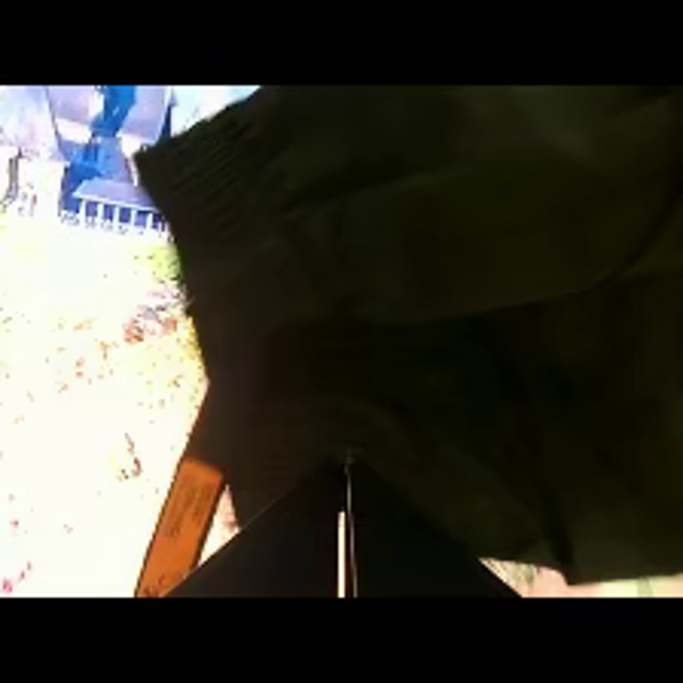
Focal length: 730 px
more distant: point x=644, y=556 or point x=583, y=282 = point x=644, y=556
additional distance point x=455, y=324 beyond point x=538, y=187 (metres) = 0.08
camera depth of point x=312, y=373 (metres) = 0.36
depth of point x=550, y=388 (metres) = 0.41
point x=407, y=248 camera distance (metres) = 0.33
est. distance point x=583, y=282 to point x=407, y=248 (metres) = 0.08
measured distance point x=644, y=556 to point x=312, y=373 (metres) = 0.21
